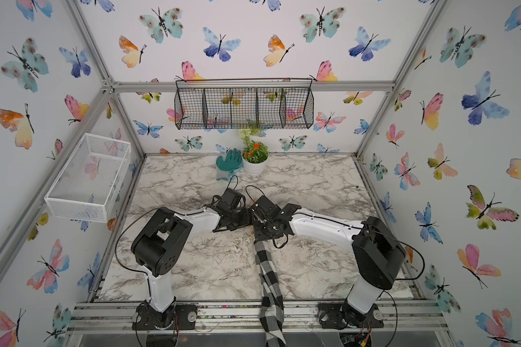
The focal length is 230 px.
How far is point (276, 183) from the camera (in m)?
1.117
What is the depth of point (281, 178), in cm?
113.7
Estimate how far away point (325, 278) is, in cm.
83.8
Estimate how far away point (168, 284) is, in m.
0.605
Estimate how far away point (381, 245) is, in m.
0.509
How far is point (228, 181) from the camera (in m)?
1.115
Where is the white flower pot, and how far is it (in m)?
(252, 168), 1.090 m
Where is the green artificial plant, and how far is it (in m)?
(254, 151), 1.001 m
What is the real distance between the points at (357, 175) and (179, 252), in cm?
97.7
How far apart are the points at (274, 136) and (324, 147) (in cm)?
29.4
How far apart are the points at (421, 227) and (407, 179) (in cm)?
19.3
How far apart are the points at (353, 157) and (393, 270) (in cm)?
89.4
